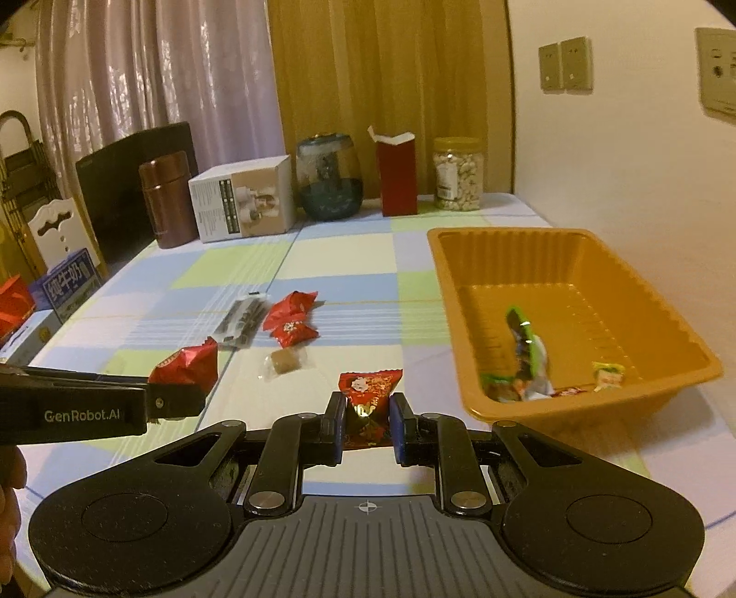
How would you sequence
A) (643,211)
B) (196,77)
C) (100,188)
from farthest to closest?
(196,77) → (100,188) → (643,211)

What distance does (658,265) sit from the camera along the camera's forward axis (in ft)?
0.928

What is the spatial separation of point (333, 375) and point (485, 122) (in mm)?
645

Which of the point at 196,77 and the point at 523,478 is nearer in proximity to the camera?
the point at 523,478

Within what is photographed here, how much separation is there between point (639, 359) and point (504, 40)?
0.688m

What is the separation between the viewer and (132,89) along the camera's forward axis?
1.145 m

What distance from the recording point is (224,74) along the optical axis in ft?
3.938

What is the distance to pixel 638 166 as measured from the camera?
0.285 m

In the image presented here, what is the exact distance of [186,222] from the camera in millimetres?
637

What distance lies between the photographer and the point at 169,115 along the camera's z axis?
4.147 ft

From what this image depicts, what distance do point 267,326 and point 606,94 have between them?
521mm

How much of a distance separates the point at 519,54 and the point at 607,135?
34.7 cm

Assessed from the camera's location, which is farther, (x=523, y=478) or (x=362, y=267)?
(x=362, y=267)

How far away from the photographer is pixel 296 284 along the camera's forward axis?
17.69 inches

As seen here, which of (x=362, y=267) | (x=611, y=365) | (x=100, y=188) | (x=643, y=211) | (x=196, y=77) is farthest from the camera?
(x=196, y=77)

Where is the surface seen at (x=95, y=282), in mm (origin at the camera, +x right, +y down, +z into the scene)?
(-850, -111, 832)

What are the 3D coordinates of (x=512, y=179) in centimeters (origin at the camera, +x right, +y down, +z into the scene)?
(33.6, -32.1, 70.1)

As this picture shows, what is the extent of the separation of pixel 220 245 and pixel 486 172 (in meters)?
0.589

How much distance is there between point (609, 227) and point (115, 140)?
2.077 metres

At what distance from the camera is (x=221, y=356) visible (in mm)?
340

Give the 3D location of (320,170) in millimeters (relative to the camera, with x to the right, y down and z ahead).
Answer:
(-85, -271, 591)

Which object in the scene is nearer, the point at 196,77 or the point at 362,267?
the point at 362,267

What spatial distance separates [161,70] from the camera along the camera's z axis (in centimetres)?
112.4
